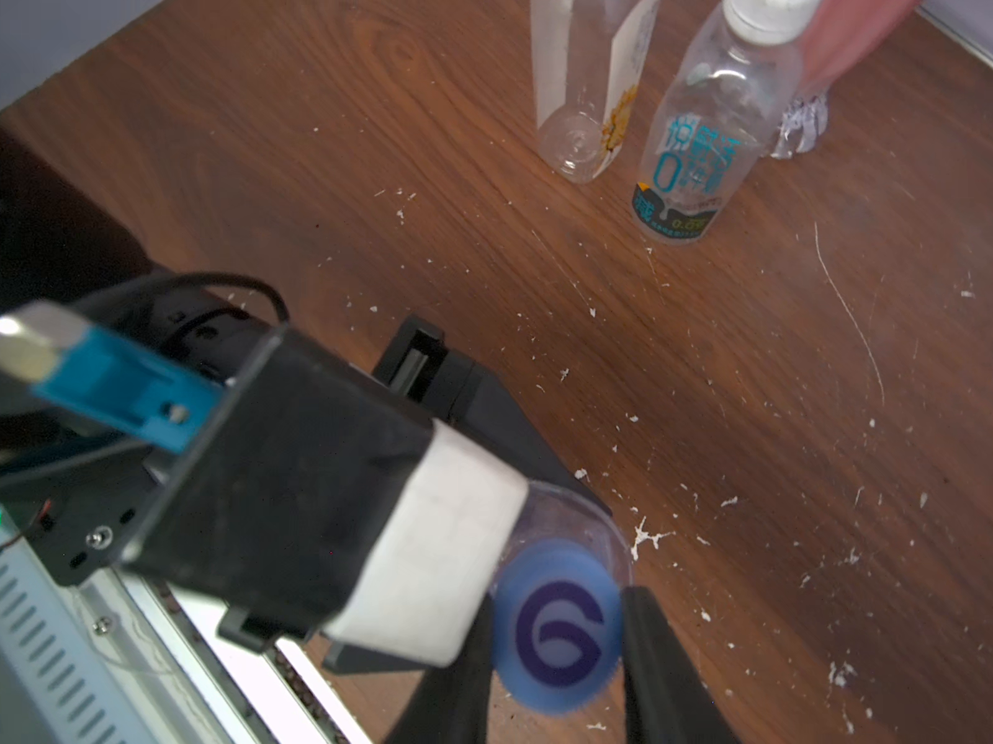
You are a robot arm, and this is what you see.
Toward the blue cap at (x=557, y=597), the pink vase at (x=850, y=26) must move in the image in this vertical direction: down.
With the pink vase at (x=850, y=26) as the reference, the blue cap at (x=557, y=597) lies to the left in the picture.
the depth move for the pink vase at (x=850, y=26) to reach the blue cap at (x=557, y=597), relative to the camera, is closer
